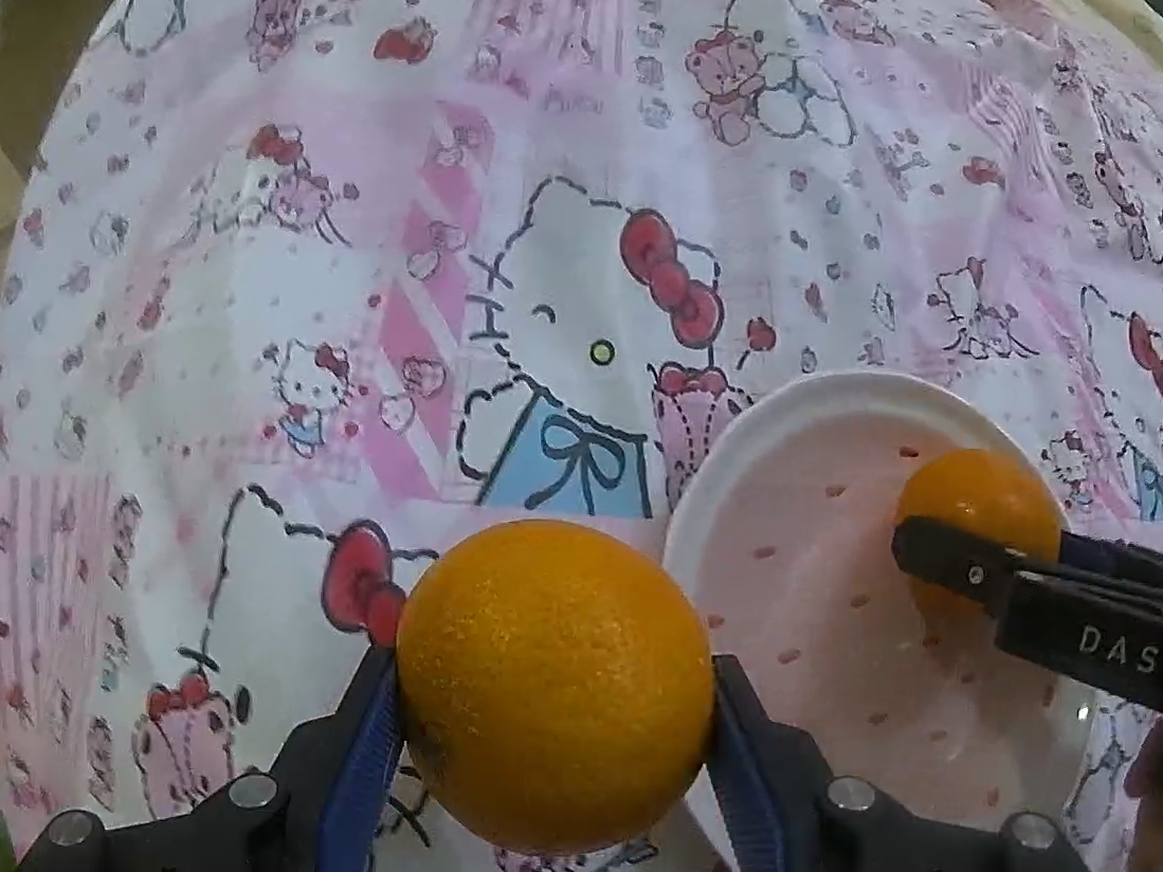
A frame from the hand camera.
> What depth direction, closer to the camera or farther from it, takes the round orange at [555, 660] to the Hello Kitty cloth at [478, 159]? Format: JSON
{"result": "farther"}
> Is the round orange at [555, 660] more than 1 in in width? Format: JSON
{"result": true}
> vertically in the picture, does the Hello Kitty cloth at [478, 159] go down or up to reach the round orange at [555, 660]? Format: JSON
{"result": "down"}
